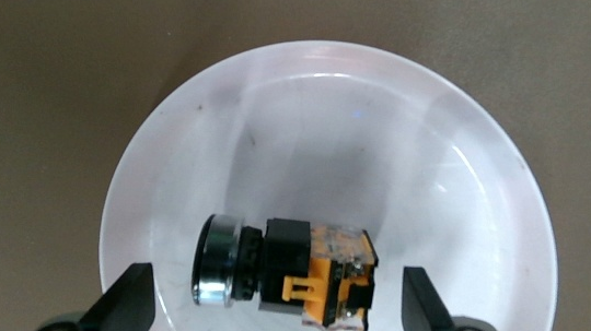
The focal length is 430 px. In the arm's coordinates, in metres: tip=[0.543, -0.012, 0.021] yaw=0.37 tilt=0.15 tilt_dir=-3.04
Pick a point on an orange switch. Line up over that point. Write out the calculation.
Orange switch: at (286, 274)
Going straight down, the gripper lands at: (282, 276)
Error right in the image ≈ 0.003 m
Error up in the image ≈ 0.005 m
Image right, in the arm's axes = (cos(yaw), sin(yaw)) = (cos(0.37), sin(0.37)) = (0.932, 0.362)
Image up, in the arm's axes = (-sin(yaw), cos(yaw)) = (-0.362, 0.932)
Move = error right × image right + error up × image up = 0.003 × (0.932, 0.362) + 0.005 × (-0.362, 0.932) = (0.001, 0.006) m
New position = tip + move = (0.543, -0.012) + (0.001, 0.006) = (0.544, -0.006) m
Distance to move = √(0.001² + 0.006²) = 0.006 m
Lined up before moving (within 0.02 m)? 0.006 < 0.02, so yes
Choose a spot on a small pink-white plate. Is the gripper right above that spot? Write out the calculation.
Small pink-white plate: at (450, 165)
Going straight down, the gripper lands at: (282, 276)
Error right in the image ≈ 0.066 m
Error up in the image ≈ 0.041 m
Image right, in the arm's axes = (cos(yaw), sin(yaw)) = (cos(0.37), sin(0.37)) = (0.932, 0.362)
Image up, in the arm's axes = (-sin(yaw), cos(yaw)) = (-0.362, 0.932)
Move = error right × image right + error up × image up = 0.066 × (0.932, 0.362) + 0.041 × (-0.362, 0.932) = (0.047, 0.062) m
New position = tip + move = (0.543, -0.012) + (0.047, 0.062) = (0.590, 0.050) m
Distance to move = √(0.047² + 0.062²) = 0.078 m
Lined up (within 0.02 m)? 0.078 ≥ 0.02, so no
